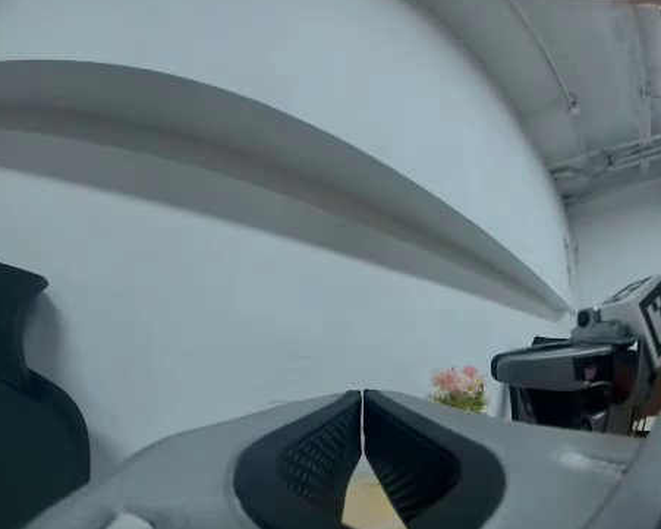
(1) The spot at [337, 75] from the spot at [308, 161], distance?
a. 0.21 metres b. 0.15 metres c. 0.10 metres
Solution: a. 0.21 metres
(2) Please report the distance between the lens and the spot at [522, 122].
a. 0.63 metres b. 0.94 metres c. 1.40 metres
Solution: c. 1.40 metres
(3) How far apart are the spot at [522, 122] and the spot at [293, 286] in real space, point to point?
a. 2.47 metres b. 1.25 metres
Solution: a. 2.47 metres
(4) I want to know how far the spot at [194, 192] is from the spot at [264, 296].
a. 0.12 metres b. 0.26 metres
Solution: b. 0.26 metres
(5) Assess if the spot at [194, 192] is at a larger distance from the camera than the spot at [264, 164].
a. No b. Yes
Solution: a. No
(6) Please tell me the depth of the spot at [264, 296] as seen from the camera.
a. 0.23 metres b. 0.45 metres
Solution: b. 0.45 metres
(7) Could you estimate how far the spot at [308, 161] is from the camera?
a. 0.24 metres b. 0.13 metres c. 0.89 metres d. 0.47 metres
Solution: d. 0.47 metres
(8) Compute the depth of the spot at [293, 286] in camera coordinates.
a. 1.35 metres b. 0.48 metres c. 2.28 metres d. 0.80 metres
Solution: b. 0.48 metres
